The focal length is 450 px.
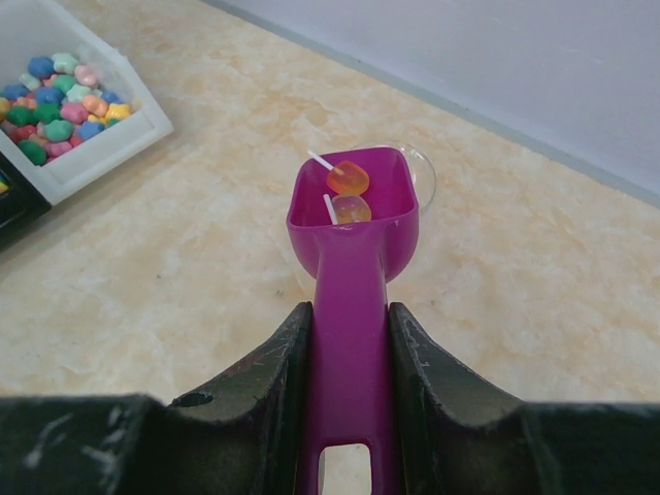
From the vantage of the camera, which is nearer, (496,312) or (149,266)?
(496,312)

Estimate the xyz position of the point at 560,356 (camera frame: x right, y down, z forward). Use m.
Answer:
(0.183, 0.086, 0.338)

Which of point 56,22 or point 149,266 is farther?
point 56,22

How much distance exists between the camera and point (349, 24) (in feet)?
1.62

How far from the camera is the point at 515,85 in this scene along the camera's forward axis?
431 millimetres

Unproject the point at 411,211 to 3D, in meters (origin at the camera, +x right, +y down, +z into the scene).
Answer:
(0.033, -0.014, 0.179)

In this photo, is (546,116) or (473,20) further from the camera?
(546,116)

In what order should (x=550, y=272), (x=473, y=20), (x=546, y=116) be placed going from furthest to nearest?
(x=546, y=116), (x=473, y=20), (x=550, y=272)

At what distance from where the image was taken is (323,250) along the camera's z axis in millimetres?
157

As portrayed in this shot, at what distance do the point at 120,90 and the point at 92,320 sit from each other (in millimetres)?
214

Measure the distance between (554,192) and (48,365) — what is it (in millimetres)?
453

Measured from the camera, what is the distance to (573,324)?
13.81 inches

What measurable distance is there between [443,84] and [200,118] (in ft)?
0.85

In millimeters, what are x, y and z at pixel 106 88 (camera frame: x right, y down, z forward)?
(-217, -155, 452)

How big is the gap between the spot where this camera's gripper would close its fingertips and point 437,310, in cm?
22.7

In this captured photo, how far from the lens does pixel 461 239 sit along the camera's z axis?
1.283 ft

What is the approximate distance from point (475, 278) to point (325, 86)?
266 mm

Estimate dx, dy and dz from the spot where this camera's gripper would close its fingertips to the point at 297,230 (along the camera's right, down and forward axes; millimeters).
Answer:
(-21, -28, 28)

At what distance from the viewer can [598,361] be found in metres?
0.34

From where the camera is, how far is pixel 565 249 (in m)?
0.39

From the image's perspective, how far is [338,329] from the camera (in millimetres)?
121

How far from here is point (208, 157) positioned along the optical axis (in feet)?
1.44

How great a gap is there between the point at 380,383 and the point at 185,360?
10.71 inches

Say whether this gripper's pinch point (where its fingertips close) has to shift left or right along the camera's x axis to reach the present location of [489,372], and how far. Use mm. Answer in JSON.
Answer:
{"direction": "right", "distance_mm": 114}

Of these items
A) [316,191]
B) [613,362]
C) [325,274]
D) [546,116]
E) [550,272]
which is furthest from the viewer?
[546,116]

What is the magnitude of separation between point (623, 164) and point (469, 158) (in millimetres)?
157

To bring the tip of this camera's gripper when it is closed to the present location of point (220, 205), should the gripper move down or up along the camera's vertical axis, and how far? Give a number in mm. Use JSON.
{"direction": "up", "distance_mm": 59}
